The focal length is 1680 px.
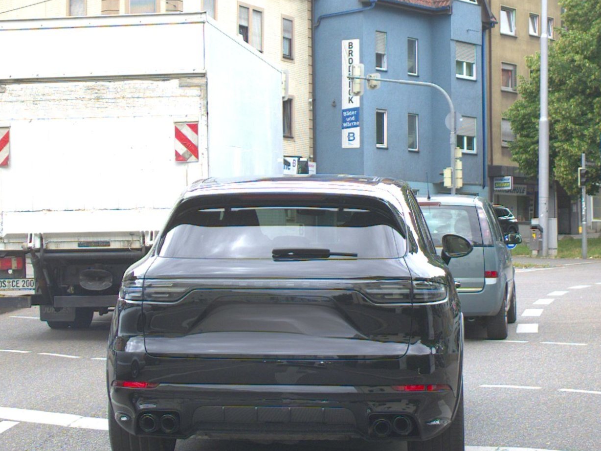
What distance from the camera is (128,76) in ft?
58.0

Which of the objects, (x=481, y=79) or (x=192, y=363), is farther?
(x=481, y=79)

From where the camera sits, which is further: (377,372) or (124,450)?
(124,450)

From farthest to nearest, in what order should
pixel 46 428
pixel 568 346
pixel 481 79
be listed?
pixel 481 79 > pixel 568 346 > pixel 46 428

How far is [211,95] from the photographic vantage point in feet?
57.7

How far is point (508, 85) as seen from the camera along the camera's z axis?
7804 centimetres

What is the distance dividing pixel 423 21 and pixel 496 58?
15.4ft

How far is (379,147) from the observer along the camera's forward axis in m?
69.7

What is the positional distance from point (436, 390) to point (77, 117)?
10.0 meters

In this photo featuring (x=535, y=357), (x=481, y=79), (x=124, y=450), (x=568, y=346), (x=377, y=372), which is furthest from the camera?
(x=481, y=79)

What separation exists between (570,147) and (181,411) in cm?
5046

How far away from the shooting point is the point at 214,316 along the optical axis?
8.28 m

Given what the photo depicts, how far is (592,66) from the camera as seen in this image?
5813 centimetres

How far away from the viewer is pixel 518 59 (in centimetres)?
7892

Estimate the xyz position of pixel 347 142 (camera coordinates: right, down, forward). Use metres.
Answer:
(1.96, -3.45, 70.19)

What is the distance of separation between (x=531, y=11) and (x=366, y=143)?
14779 mm

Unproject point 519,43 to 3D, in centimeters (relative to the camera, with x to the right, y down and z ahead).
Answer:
(1030, -853, 7902)

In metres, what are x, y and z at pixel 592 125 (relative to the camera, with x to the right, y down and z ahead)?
(9.85, -3.33, 56.81)

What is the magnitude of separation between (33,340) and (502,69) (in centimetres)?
6103

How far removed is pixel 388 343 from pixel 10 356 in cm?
861

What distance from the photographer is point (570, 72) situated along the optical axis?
5771 cm

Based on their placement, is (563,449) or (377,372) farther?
(563,449)

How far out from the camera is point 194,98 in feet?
57.6
